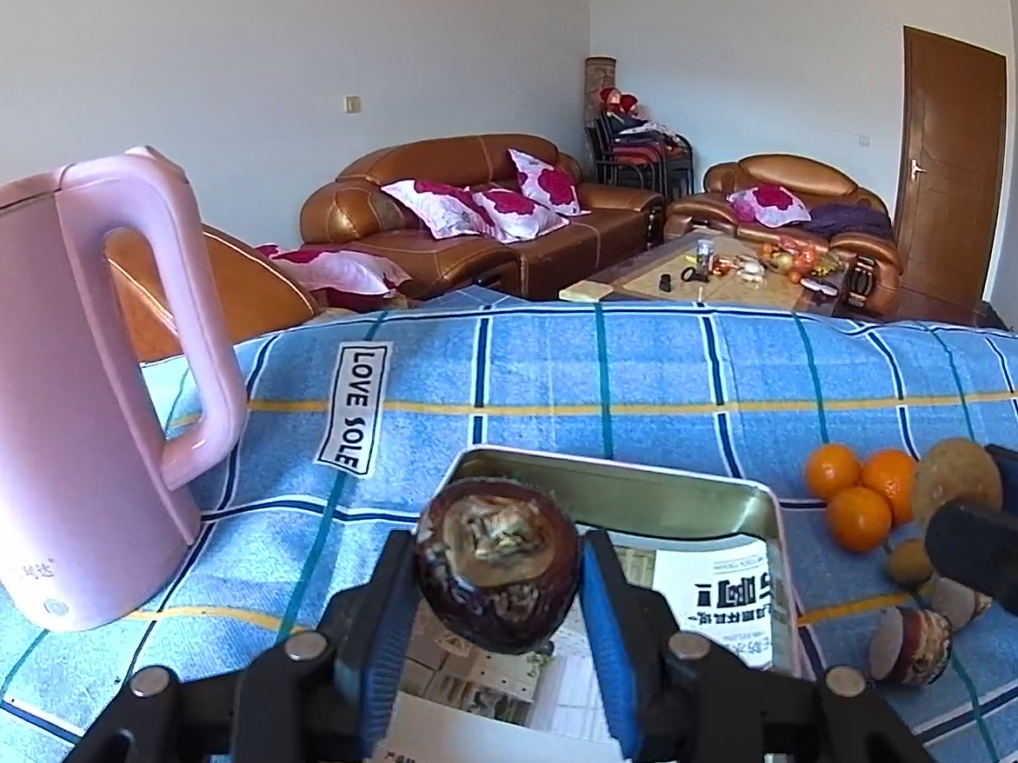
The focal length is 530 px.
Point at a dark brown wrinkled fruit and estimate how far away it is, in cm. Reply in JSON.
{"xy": [498, 565], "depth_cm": 10.5}
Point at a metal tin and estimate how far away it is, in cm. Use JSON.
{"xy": [627, 491], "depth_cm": 24.4}
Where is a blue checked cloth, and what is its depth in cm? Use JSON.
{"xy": [514, 374], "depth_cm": 33.6}
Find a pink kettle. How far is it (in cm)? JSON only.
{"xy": [53, 382], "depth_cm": 17.2}
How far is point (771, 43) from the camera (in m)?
2.896
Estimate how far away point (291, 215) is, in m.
2.207
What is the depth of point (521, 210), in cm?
239.5
